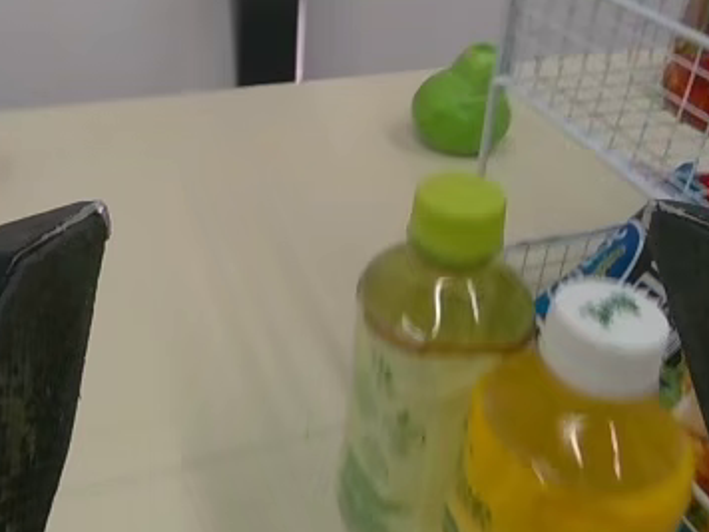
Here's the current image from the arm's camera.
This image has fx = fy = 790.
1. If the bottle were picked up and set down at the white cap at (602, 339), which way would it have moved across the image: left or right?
right
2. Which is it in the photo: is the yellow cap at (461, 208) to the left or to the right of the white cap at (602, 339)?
left
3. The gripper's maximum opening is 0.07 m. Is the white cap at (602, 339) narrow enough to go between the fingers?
yes
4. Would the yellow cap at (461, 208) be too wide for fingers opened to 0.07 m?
no
